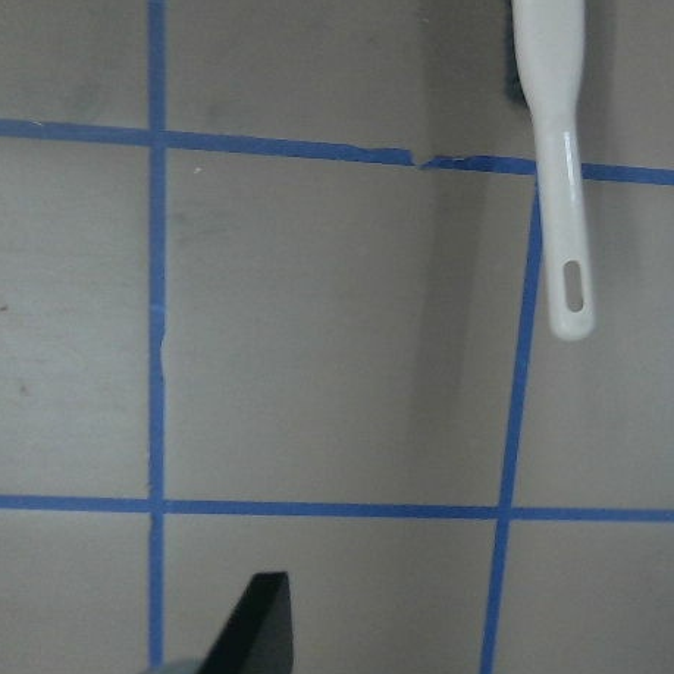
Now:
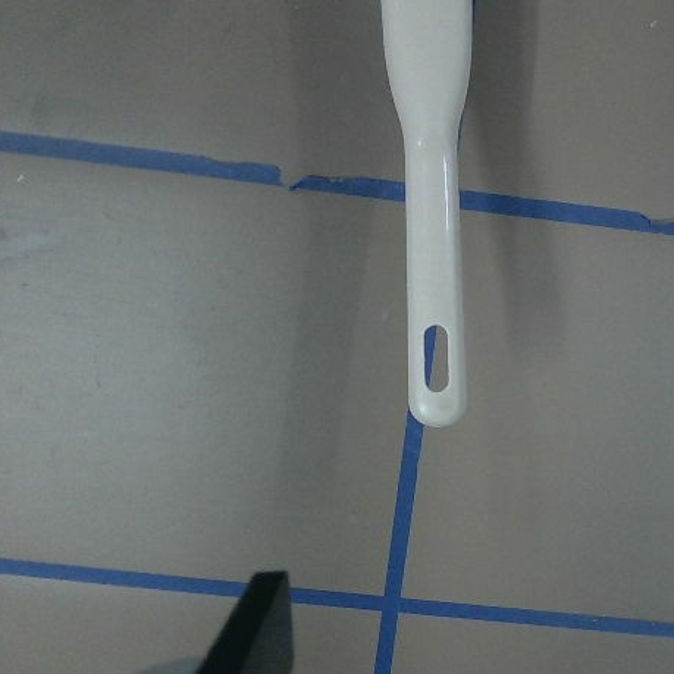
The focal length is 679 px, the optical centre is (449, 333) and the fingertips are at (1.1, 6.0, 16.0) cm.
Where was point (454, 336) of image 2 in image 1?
[586, 268]
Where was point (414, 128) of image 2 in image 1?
[542, 109]
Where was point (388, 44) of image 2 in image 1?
[519, 45]
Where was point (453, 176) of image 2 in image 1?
[575, 146]
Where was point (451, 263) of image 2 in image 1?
[579, 212]
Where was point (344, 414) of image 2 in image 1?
[464, 352]
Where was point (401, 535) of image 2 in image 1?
[512, 453]
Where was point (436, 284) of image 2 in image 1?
[569, 228]
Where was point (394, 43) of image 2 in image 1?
[524, 44]
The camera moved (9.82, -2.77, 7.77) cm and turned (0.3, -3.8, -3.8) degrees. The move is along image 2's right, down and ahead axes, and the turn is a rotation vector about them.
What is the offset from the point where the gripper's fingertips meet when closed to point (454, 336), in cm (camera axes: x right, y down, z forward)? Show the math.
In image 1: (586, 268)
Lens distortion: small
Corrected for the turn = (586, 268) rotated by (-0.3, 3.8, 3.8) degrees = (637, 281)
Shift in x = 637 − 454 = 183 px
Pixels from centre = 637 − 449 = 188 px
Depth = (focal length × move right − pixels from centre × move ahead) / shift = (679 × 9.82 − 188 × 7.77) / 183 = (6667.78 − 1460.76) / 183 = 5207.02 / 183 = 28.5 cm
Right of the camera = (x − centre x) × depth / focal length = (454 − 449) × 28.5 / 679 = 0.2 cm
Down from the camera = (y − centre y) × depth / focal length = (336 − 333) × 28.5 / 679 = 0.1 cm
Offset = (right, down, depth) − fingertips = (0.2, 0.1, 28.5) − (1.1, 6.0, 16.0) = (-0.9, -5.9, 12.5) cm
Between the fingers? no
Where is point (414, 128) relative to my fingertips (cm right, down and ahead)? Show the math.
In image 1: (542, 109)
Lens distortion: small
Corrected for the turn = (542, 109) rotated by (-0.3, 3.8, 3.8) degrees = (603, 118)
Shift in x = 603 − 414 = 189 px
Pixels from centre = 603 − 449 = 154 px
Depth = (focal length × move right − pixels from centre × move ahead) / shift = (679 × 9.82 − 154 × 7.77) / 189 = (6667.78 − 1196.58) / 189 = 5471.2 / 189 = 28.9 cm
Right of the camera = (x − centre x) × depth / focal length = (414 − 449) × 28.9 / 679 = -1.5 cm
Down from the camera = (y − centre y) × depth / focal length = (128 − 333) × 28.9 / 679 = -8.7 cm
Offset = (right, down, depth) − fingertips = (-1.5, -8.7, 28.9) − (1.1, 6.0, 16.0) = (-2.6, -14.7, 12.9) cm
Between the fingers? no
